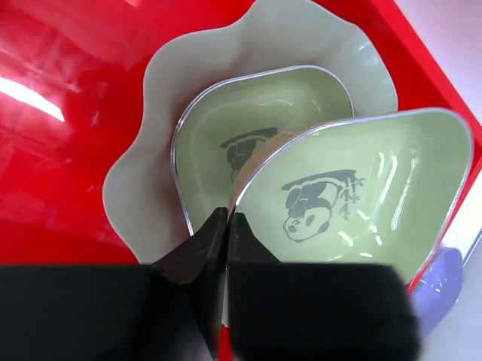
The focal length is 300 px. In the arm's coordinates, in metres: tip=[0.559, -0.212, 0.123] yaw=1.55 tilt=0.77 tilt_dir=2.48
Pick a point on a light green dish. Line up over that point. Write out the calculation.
Light green dish: pixel (235, 116)
Going straight down, the gripper lands at: (187, 185)
Error right in the image: about 0.037 m
Error up in the image: about 0.045 m
Image right, in the arm's axes = (cos(yaw), sin(yaw)) = (cos(1.55), sin(1.55)) = (0.021, 1.000)
Image up, in the arm's axes = (-sin(yaw), cos(yaw)) = (-1.000, 0.021)
Move = error right * image right + error up * image up = 0.037 * (0.021, 1.000) + 0.045 * (-1.000, 0.021) = (-0.044, 0.038) m
New position = tip + move = (0.559, -0.212) + (-0.044, 0.038) = (0.515, -0.174) m
Length of the move = sqrt((-0.044)^2 + 0.038^2) = 0.058 m
Lined up already (within 0.02 m)? 0.058 >= 0.02, so no
